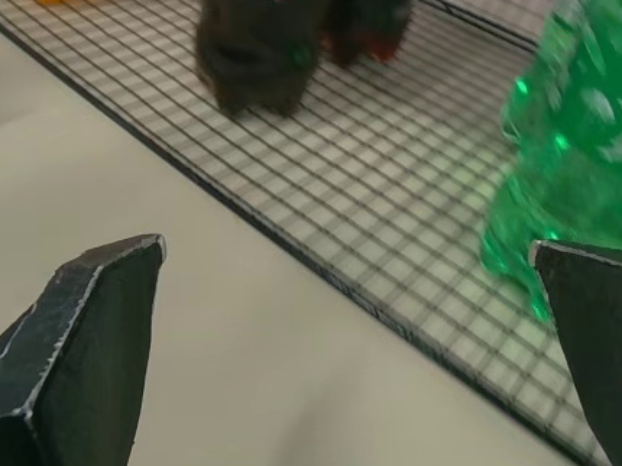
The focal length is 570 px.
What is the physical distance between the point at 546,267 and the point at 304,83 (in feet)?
0.660

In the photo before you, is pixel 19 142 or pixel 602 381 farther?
pixel 19 142

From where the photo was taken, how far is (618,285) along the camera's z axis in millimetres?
81

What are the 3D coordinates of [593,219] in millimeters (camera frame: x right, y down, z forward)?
(92, -5, 185)

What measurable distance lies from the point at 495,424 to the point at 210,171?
0.494ft

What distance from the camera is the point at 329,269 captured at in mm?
223

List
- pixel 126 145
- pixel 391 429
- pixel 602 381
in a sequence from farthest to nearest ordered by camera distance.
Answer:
pixel 126 145 → pixel 391 429 → pixel 602 381

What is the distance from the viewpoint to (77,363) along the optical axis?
0.067 metres

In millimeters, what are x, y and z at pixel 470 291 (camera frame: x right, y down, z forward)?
(63, 23, 229)

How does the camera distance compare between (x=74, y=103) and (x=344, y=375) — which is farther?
(x=74, y=103)

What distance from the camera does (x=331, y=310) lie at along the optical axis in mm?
209

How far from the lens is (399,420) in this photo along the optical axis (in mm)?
183

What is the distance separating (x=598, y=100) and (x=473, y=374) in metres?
0.098

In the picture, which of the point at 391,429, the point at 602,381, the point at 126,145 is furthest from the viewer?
the point at 126,145

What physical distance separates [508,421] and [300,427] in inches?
2.69

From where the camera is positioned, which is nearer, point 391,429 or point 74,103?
point 391,429

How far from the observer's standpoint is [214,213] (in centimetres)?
23.4

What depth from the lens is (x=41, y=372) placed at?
6.2cm

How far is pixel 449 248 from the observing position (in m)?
0.245

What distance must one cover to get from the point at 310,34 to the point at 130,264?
198 millimetres

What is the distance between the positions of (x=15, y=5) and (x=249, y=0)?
0.175m

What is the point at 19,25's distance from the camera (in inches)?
12.22

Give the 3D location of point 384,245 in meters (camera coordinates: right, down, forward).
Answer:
(0.030, 0.005, 0.238)
